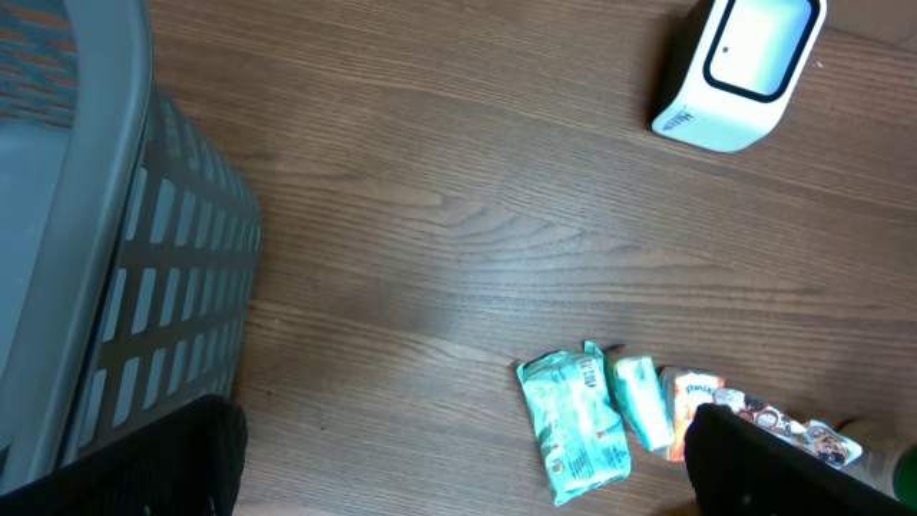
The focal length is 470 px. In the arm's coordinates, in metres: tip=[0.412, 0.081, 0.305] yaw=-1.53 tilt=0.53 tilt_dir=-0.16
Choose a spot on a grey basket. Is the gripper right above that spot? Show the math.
Grey basket: at (93, 220)
Where the gripper would land: (417, 318)
Gap right in the image ≈ -0.093 m
Gap up in the image ≈ 0.045 m
Image right, in the arm's axes = (cos(yaw), sin(yaw)) = (cos(-1.53), sin(-1.53)) = (0.041, -0.999)
Image up, in the arm's axes = (-sin(yaw), cos(yaw)) = (0.999, 0.041)
Move = gap right × image right + gap up × image up = -0.093 × (0.041, -0.999) + 0.045 × (0.999, 0.041) = (0.041, 0.095) m
Goal = tip + move = (0.412, 0.081) + (0.041, 0.095) = (0.453, 0.176) m
Distance to move = √(0.041² + 0.095²) = 0.103 m
Lined up (within 0.02 m)? 0.103 ≥ 0.02, so no
